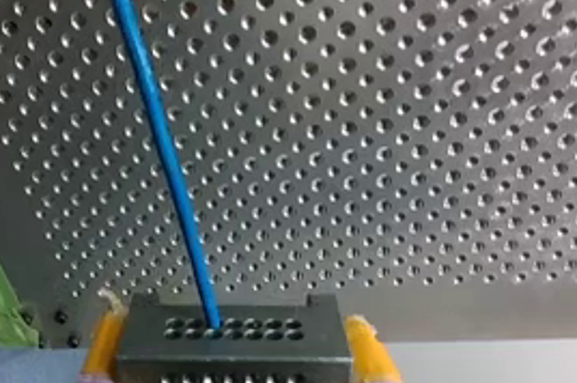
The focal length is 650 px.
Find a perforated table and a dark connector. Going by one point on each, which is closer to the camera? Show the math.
Perforated table: at (433, 125), depth ~ 37.1 cm
Dark connector: at (231, 373), depth ~ 11.2 cm
Comparison: 11.2 < 37.1
Closer to the camera: dark connector
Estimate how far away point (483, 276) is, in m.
0.446
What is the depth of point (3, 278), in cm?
49.7
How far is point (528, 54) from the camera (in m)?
0.338
